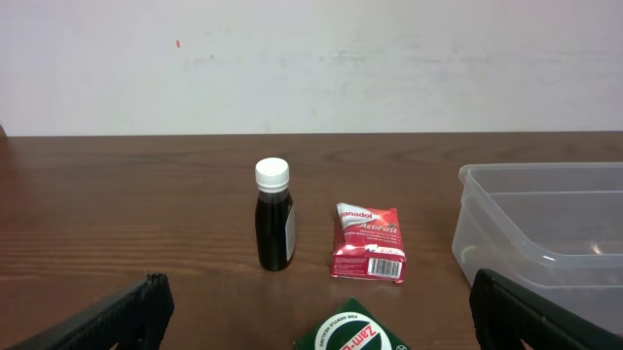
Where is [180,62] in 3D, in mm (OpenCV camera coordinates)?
(-229, -195, 541)

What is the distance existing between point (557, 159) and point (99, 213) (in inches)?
27.79

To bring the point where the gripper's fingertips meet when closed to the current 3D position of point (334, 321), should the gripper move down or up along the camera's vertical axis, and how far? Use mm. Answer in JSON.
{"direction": "down", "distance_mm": 79}

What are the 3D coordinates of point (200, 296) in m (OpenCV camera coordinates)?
(-0.107, 0.113, 0.296)

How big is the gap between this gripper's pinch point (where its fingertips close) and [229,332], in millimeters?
208

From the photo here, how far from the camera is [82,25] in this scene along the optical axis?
506mm

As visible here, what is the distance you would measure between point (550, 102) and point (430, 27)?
29.1 centimetres

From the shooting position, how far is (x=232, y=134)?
0.62 m

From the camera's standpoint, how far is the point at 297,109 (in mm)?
593

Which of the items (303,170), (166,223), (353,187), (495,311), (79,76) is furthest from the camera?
(79,76)

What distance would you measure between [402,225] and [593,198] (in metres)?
0.19

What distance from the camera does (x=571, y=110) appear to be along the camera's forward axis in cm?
61.0

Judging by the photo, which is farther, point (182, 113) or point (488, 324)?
point (182, 113)

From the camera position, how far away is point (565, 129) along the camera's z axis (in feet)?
2.07

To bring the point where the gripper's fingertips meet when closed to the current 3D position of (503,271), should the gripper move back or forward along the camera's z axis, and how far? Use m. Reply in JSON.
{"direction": "forward", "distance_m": 0.150}

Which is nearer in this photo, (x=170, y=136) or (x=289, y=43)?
(x=289, y=43)

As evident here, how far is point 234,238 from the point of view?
0.36 metres

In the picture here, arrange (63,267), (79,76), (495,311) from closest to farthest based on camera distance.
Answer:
(495,311) → (63,267) → (79,76)

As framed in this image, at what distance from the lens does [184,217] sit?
1.308 ft

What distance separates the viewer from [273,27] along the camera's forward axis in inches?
20.33

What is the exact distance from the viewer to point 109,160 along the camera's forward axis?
529 mm

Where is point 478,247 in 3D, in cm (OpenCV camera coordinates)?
(14.9, 6.5, 28.3)

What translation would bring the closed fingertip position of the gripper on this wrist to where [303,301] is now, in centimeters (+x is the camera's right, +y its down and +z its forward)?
(-0.9, 8.3, 19.6)

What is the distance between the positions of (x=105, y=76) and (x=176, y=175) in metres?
0.24

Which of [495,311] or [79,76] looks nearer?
[495,311]

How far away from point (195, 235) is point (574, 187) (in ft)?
1.33

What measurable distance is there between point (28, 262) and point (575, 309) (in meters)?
0.51
